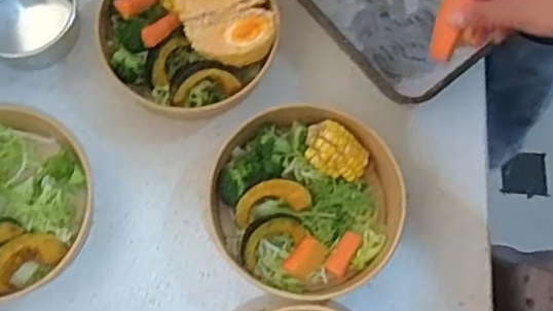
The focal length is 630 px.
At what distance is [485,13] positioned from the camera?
1.606 feet

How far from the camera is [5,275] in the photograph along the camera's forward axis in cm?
54.4

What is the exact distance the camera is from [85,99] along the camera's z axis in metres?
0.637

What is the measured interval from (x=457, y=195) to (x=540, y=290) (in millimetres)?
114

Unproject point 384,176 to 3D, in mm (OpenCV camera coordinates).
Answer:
(102, 20, 605)

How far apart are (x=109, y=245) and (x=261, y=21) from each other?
0.837 ft

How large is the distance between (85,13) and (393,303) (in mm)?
426

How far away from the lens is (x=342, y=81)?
657 mm

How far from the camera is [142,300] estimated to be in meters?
0.571

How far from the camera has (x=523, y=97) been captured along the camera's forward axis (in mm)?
1240

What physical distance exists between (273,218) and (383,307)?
0.417 feet

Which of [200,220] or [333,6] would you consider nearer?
[200,220]

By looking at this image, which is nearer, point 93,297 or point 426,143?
point 93,297

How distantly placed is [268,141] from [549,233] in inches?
47.52

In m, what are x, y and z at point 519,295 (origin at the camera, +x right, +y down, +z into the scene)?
(0.241, 0.138, 0.643)

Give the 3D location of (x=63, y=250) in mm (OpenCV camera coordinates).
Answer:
(-189, 84, 550)

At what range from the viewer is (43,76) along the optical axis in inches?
24.82

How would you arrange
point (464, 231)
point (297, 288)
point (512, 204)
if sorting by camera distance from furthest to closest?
point (512, 204), point (464, 231), point (297, 288)

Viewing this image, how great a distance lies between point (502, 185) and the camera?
4.796 ft

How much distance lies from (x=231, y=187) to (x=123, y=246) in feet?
0.385

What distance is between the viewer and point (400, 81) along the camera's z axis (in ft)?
2.109

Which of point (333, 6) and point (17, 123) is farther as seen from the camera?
point (333, 6)

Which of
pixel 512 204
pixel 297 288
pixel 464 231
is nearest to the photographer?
pixel 297 288
